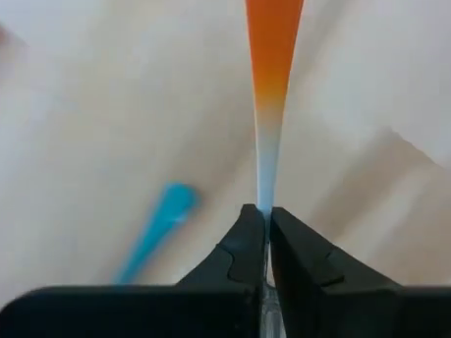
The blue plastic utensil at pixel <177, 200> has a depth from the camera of 19.1 cm.
